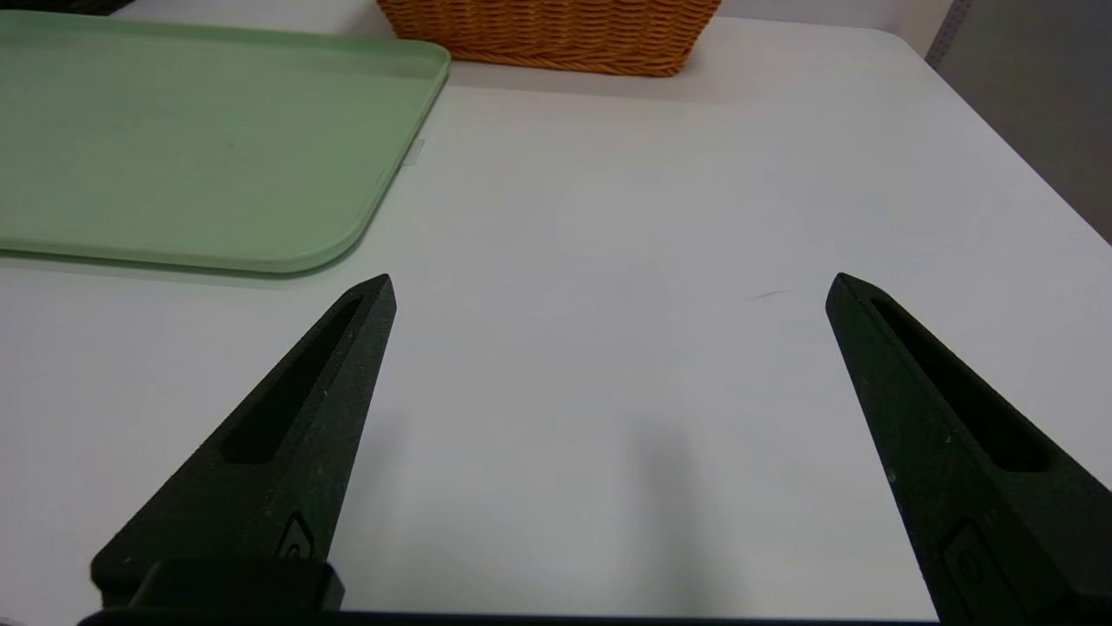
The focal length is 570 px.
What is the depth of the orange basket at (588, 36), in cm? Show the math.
True size ≈ 22.1 cm
Edge pixels: (406, 38), (697, 38)
Size in pixels = 697 - 406 = 291 px
Depth = focal length × true size / size in pixels = 570 × 22.1 / 291 = 43.3 cm
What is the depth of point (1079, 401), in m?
0.227
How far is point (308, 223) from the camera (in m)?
0.282
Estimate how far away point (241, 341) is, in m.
0.228
